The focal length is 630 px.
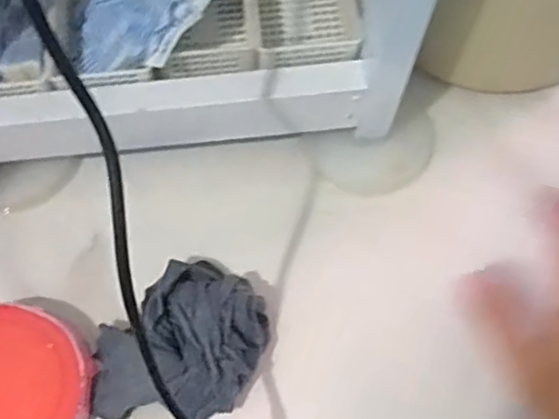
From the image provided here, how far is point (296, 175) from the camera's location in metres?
0.527

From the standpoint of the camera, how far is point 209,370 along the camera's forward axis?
42.7cm

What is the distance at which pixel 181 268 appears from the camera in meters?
0.463

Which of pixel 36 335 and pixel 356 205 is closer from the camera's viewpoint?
pixel 36 335

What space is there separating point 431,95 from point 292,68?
0.161 m

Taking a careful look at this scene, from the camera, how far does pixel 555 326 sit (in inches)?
16.90

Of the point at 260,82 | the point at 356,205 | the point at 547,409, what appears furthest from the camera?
the point at 356,205

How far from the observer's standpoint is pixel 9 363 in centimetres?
43.3

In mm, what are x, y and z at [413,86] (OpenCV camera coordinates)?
(116, -108, 578)

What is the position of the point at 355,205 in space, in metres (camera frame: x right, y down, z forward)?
(0.059, -0.003, 0.521)

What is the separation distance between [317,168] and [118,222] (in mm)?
265

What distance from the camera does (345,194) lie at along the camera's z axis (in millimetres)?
524

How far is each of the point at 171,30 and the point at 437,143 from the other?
0.241m

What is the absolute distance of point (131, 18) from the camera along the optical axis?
46.9 centimetres

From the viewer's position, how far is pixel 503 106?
21.82 inches

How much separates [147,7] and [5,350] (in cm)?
26.9

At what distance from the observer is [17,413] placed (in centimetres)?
42.4

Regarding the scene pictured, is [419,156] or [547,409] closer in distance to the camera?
[547,409]

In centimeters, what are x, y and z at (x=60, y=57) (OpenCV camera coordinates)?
(-9.2, -6.4, 25.9)

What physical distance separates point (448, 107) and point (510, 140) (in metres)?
0.059

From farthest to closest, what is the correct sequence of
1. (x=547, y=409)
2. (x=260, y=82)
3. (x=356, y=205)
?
(x=356, y=205) → (x=260, y=82) → (x=547, y=409)

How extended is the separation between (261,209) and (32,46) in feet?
0.705
